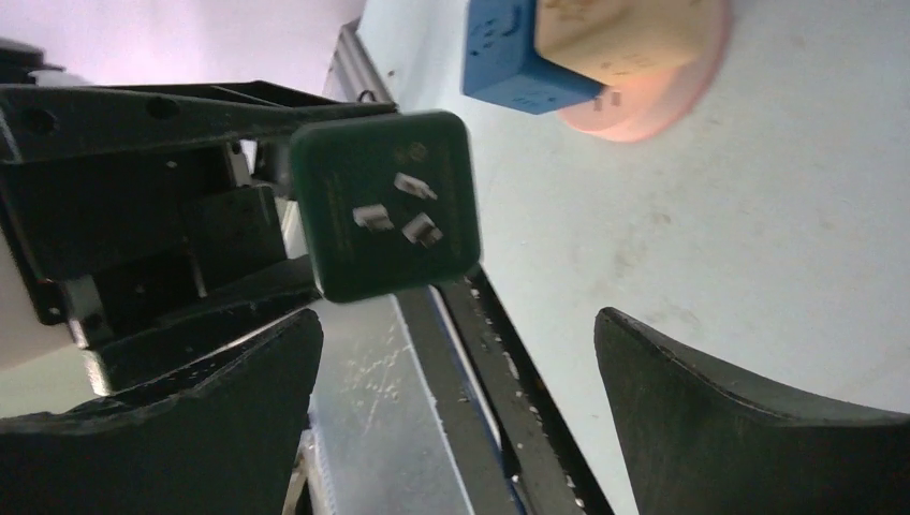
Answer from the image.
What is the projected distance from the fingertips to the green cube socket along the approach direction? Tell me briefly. Approx. 2.7 centimetres.
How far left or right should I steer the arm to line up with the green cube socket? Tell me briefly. Just about 2.2 centimetres left.
